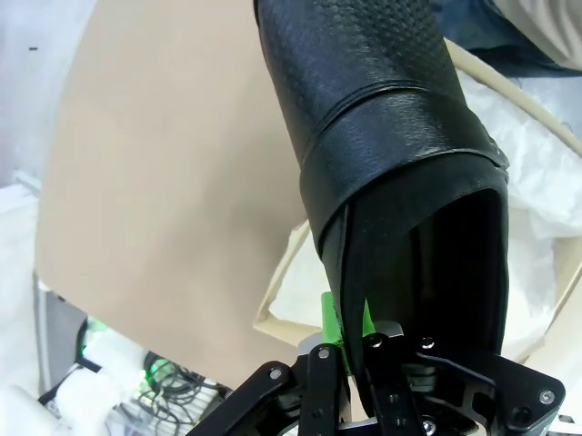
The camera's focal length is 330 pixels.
How far back from the lens is the shoe at pixel column 391, row 136 in m? Roughly is fine. Number only. Answer: 0.09
Along the viewing direction, how far away is the point at column 61, row 262 in m? Roughly is fine. Number only. Answer: 0.51
Using depth, how far is the shoe at pixel column 391, row 136 from the point at column 144, row 220 in m? Roughly is fine. Number only. Answer: 0.45
Depth check: is the point at column 319, row 90 in front of the point at column 144, row 220 from the camera's point of view? Answer: Yep.
How do the point at column 261, row 160 and the point at column 332, row 348 compare, which is closer to the camera? Answer: point at column 332, row 348
depth check: the point at column 215, row 192 vs the point at column 349, row 270, which is farther Answer: point at column 215, row 192
What distance separates the point at column 319, row 90 from the point at column 61, row 262 in m? Roughly is fine. Number only. Answer: 0.61
